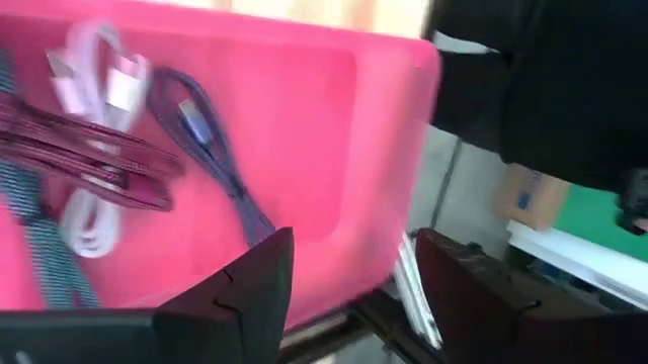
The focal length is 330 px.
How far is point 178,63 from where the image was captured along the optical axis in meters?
0.180

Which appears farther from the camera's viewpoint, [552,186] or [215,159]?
[552,186]

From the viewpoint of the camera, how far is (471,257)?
8.2cm

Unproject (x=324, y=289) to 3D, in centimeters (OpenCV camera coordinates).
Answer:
(-0.2, 8.1, 25.5)

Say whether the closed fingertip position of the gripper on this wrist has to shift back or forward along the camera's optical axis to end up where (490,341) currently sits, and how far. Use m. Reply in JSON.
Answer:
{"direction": "back", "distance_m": 0.045}

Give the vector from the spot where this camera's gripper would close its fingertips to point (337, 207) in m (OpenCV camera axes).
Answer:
(0.000, 0.002, 0.195)

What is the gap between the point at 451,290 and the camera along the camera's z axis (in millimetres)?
80

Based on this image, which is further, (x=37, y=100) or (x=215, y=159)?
(x=215, y=159)

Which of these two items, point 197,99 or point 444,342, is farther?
point 197,99

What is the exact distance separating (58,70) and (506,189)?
2.974 meters

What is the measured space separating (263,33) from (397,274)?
0.808ft

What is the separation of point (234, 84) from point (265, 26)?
4.1 cm

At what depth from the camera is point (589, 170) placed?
1.788 ft

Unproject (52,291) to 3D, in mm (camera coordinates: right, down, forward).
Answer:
(-141, 55, 167)

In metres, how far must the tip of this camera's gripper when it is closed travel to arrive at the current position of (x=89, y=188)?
0.115

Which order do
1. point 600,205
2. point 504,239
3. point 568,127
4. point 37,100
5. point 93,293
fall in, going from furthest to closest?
point 504,239
point 600,205
point 568,127
point 93,293
point 37,100

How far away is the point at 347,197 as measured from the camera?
11.84 inches

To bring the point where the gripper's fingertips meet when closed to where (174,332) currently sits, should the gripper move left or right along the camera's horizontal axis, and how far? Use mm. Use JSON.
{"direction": "left", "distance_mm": 27}

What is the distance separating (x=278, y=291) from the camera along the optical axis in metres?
0.079

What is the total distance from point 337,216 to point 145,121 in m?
0.181

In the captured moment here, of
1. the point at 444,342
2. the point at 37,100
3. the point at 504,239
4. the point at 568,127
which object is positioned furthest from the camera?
the point at 504,239

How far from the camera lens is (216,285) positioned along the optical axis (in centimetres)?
6.6

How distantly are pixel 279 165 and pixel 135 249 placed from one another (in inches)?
4.32

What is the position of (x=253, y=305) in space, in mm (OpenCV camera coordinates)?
(-14, 23, 61)

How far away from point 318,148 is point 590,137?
1.673 ft

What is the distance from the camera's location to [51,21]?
0.467ft

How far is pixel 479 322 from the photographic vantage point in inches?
2.70
